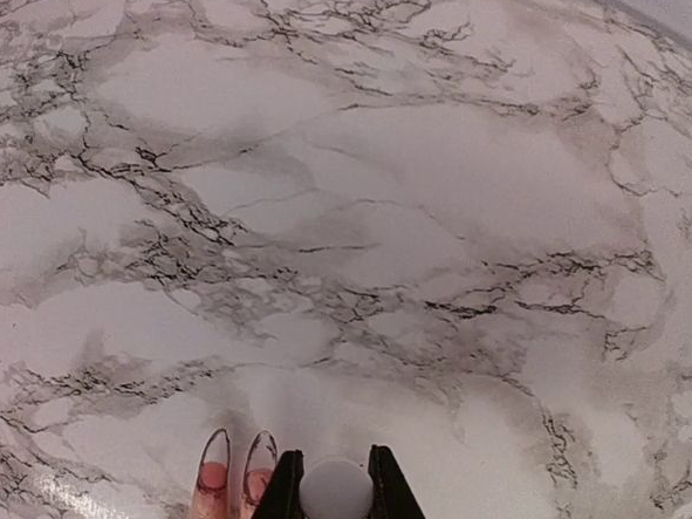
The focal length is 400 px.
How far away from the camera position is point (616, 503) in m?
0.143

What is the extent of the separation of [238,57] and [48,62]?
0.437 ft

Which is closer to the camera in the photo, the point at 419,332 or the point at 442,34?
the point at 419,332

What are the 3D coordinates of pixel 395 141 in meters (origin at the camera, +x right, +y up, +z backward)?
(0.022, 0.052, -0.173)

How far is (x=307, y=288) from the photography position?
16.1cm

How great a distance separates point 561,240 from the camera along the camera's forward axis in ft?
0.545

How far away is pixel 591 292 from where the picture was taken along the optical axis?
0.532 feet

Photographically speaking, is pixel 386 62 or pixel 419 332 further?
pixel 386 62

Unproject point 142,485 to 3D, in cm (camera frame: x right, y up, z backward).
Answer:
(-8.9, -10.0, -14.3)

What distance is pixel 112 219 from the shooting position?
0.543 ft

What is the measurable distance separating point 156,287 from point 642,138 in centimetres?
26.0

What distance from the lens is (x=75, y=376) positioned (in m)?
0.152

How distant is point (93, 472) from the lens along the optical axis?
0.143m

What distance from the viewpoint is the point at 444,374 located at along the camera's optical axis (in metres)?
0.155

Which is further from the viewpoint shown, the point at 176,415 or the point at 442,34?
the point at 442,34

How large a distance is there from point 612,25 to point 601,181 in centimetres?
12.5

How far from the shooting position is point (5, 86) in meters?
0.182

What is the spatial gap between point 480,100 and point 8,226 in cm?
25.4

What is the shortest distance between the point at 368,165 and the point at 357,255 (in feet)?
0.130

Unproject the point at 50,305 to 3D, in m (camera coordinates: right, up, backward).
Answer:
(-0.141, -0.022, -0.157)

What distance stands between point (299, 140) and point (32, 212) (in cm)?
14.6
